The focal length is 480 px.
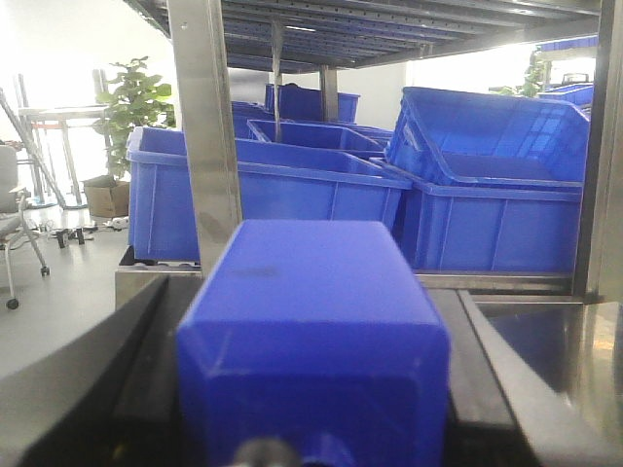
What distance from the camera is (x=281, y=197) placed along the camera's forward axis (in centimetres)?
79.5

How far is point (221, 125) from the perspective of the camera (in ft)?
2.054

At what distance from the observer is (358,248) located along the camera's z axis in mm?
96

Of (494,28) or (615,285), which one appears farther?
(494,28)

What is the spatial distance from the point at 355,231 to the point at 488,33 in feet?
4.386

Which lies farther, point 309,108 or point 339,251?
point 309,108

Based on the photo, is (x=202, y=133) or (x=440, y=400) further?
(x=202, y=133)

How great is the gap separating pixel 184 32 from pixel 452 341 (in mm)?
585

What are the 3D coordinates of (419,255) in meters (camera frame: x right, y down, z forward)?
(0.212, 0.078, 0.847)

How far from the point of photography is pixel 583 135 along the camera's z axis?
1054 millimetres

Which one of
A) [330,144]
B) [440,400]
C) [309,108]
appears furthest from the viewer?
[309,108]

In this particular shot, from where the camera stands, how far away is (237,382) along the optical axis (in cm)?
7.1

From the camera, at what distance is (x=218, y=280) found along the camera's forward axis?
83mm

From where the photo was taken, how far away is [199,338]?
7.1 centimetres

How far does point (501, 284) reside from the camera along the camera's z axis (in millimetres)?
832

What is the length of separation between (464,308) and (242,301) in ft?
0.160

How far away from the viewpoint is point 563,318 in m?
0.767

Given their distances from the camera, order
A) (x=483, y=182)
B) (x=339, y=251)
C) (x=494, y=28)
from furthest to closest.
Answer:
(x=494, y=28)
(x=483, y=182)
(x=339, y=251)

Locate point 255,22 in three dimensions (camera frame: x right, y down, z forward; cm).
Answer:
(-12.3, -53.9, 137.4)

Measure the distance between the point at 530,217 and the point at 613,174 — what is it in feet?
0.463

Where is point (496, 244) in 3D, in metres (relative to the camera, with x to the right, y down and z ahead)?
(0.347, 0.058, 0.844)

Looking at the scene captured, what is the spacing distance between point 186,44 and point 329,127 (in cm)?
98.2

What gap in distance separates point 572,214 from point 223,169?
62.2 cm
